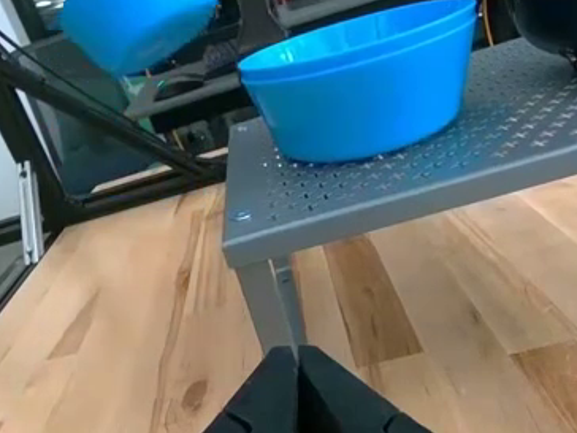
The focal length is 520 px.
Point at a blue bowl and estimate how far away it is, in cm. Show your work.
Location: (344, 113)
Edge pixels: (268, 125), (465, 77)
Span in the image = sqrt((465 - 268)**2 + (125 - 77)**2) = 203 px
Physical span ~ 9.6 cm
Distance = focal length * physical span / span in the image = 520 * 9.6 / 203 = 24.6 cm
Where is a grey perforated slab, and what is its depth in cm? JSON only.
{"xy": [552, 124], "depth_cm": 22.4}
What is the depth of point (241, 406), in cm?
7.6
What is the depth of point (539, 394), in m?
0.272
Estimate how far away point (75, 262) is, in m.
0.644
